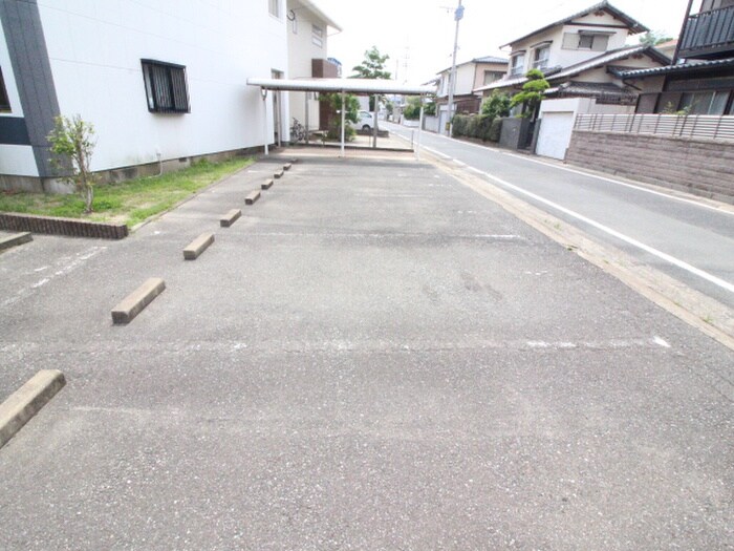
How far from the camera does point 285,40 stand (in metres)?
16.8

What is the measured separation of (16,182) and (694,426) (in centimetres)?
968

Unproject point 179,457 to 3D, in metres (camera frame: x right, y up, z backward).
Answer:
(-0.95, -0.92, -2.11)

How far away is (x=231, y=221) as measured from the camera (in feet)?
20.6

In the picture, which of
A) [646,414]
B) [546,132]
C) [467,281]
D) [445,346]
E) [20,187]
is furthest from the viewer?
[546,132]

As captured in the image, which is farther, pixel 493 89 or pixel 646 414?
pixel 493 89

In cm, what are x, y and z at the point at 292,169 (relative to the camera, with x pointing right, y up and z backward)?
(-222, 314, -1234)

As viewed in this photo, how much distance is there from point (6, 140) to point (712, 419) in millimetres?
9780

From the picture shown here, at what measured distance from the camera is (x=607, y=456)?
220 cm

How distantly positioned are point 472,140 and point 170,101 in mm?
24588

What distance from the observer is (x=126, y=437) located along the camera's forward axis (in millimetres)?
2234

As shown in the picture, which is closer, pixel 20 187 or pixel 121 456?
pixel 121 456

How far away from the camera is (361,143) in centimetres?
2250

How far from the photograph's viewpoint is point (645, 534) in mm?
1783

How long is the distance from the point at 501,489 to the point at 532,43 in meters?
33.7

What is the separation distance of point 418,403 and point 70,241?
16.7 ft

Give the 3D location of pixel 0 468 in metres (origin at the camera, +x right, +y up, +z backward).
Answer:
(-1.79, -0.94, -2.03)

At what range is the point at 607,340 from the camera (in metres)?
3.33

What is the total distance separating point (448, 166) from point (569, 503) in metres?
14.1

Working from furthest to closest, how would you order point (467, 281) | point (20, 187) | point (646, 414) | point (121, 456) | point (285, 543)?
1. point (20, 187)
2. point (467, 281)
3. point (646, 414)
4. point (121, 456)
5. point (285, 543)

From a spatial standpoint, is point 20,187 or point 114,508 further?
point 20,187

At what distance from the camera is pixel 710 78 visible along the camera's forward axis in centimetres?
1509

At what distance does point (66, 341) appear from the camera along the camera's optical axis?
122 inches
